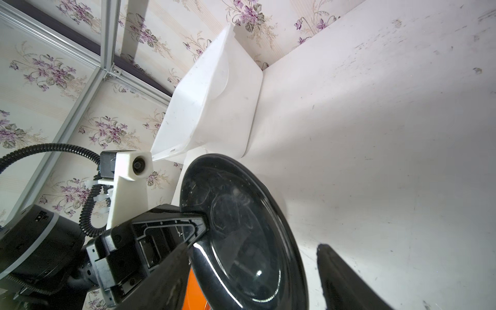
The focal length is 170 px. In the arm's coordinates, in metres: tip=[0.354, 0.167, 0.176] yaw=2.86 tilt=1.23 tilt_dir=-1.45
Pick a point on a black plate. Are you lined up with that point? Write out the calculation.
Black plate: at (241, 235)
Where the gripper would land, going straight down: (361, 263)
Offset right in the image ≈ -0.050 m
Offset up in the image ≈ 0.018 m
Image right, in the arm's axes = (cos(yaw), sin(yaw)) = (cos(2.86), sin(2.86)) = (-0.961, 0.278)
Image up, in the arm's axes = (-sin(yaw), cos(yaw)) = (-0.278, -0.961)
Move = offset right × image right + offset up × image up = -0.050 × (-0.961, 0.278) + 0.018 × (-0.278, -0.961) = (0.043, -0.031) m
Target = tip + move = (0.354, 0.167) + (0.043, -0.031) = (0.397, 0.136) m
Length of the move = √(0.043² + (-0.031)²) = 0.053 m
Lined up (within 0.02 m)? 0.053 ≥ 0.02, so no
